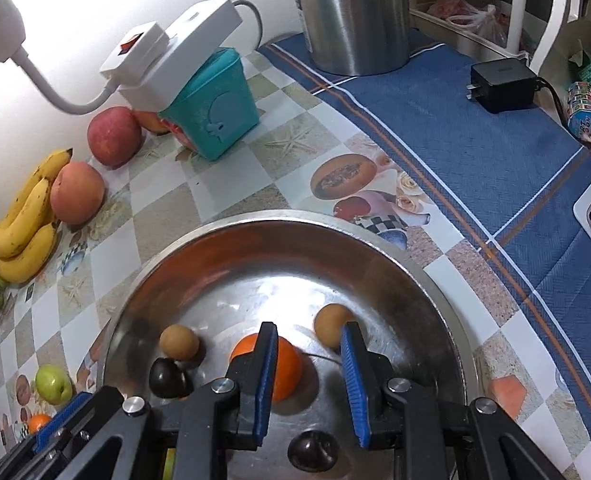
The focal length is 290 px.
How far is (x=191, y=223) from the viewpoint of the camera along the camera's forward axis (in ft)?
0.771

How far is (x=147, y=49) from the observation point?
0.493 ft

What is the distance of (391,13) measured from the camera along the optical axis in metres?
0.226

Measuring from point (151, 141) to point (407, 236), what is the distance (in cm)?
31.3

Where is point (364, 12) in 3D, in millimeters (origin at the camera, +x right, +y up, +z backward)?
(67, 235, -227)

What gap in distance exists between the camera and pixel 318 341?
0.169m

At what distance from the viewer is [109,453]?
0.152 feet

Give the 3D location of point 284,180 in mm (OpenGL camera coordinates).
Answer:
(-9, 48, -233)

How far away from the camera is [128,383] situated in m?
0.167

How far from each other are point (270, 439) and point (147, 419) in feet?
0.385

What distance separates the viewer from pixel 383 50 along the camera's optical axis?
0.854ft

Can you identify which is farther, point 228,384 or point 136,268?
point 136,268

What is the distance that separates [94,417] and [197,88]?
228 mm

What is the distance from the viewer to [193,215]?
0.782ft

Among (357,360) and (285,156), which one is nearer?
(357,360)

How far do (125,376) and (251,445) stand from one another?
0.521ft

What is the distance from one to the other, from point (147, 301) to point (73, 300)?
13.6 cm

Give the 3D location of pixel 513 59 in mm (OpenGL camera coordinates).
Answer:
(224, 195, -198)

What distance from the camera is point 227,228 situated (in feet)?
0.604

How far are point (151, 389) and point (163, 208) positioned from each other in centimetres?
16.0

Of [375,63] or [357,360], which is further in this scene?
[375,63]

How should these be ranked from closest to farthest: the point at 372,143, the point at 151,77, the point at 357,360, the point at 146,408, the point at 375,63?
the point at 146,408 < the point at 357,360 < the point at 151,77 < the point at 372,143 < the point at 375,63

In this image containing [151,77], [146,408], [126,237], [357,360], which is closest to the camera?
[146,408]
